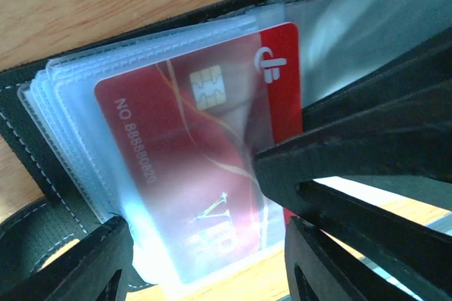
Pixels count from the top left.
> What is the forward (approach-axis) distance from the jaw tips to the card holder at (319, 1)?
About 18 mm along the axis.
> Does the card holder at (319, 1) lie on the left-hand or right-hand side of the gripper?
Easy: right.
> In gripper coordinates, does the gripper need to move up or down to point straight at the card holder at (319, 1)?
Move the gripper up.
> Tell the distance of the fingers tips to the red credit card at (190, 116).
41 mm in a straight line.
